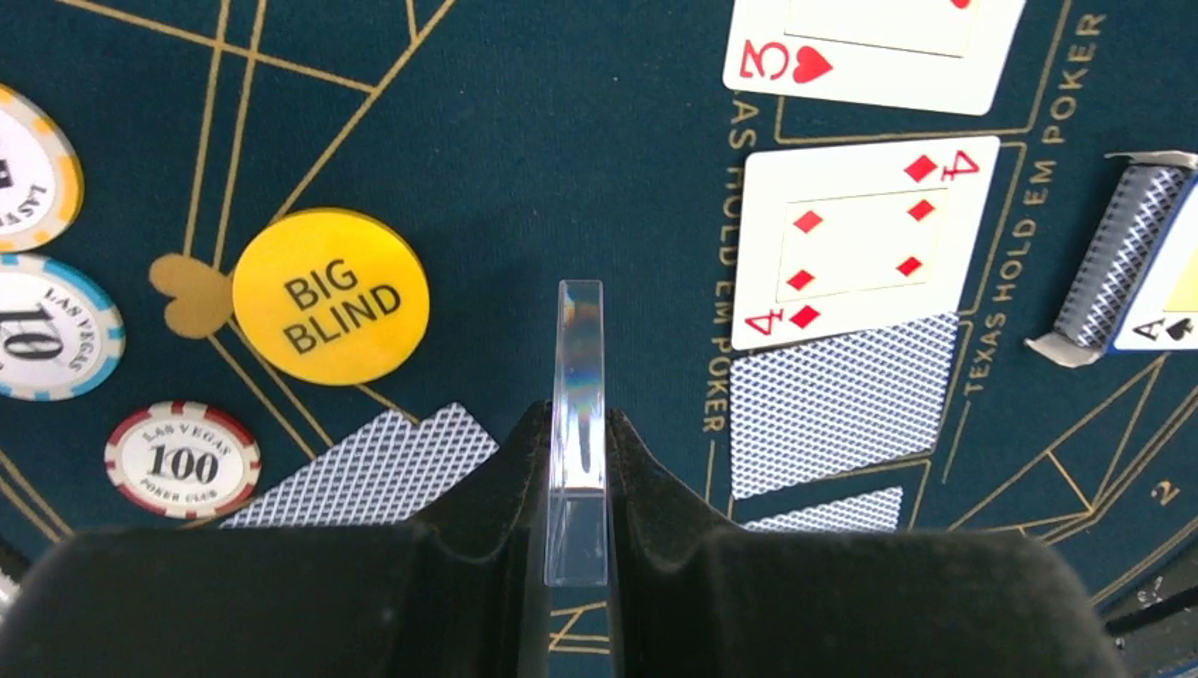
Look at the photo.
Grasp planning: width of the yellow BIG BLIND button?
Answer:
5.0 centimetres
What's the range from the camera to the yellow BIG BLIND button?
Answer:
16.2 centimetres
